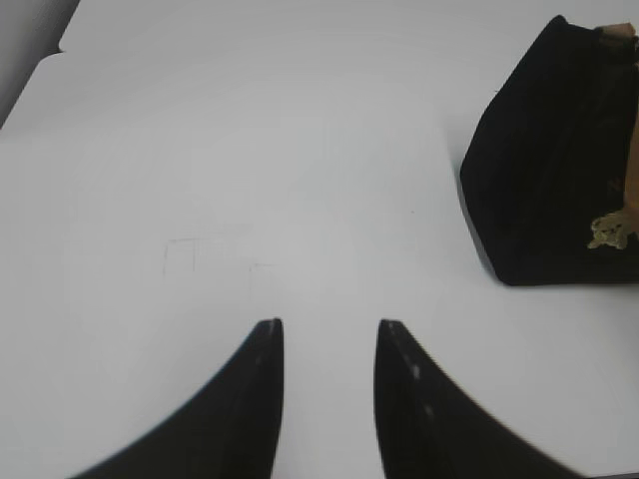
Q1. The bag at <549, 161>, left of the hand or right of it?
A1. Right.

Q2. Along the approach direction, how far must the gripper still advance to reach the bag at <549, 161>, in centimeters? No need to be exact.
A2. 18 centimeters.

